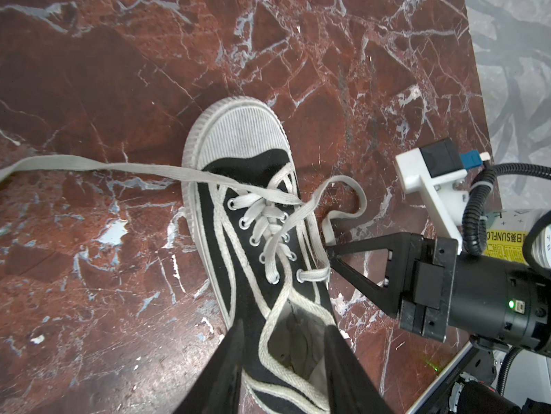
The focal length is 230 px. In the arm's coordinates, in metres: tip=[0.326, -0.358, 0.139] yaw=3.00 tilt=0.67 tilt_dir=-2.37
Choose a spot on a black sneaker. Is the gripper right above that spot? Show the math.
Black sneaker: at (226, 250)
Going straight down, the gripper lands at: (235, 291)
Gap right in the image ≈ -0.005 m
Gap up in the image ≈ 0.025 m
Image right, in the arm's axes = (cos(yaw), sin(yaw)) = (cos(3.00), sin(3.00)) = (-0.990, 0.141)
Image up, in the arm's axes = (-sin(yaw), cos(yaw)) = (-0.141, -0.990)
Move = gap right * image right + gap up * image up = -0.005 * (-0.990, 0.141) + 0.025 * (-0.141, -0.990) = (0.001, -0.025) m
New position = tip + move = (0.326, -0.358) + (0.001, -0.025) = (0.327, -0.383) m
Distance to move = sqrt(0.001^2 + (-0.025)^2) = 0.025 m
Lined up (within 0.02 m)? 0.025 >= 0.02, so no
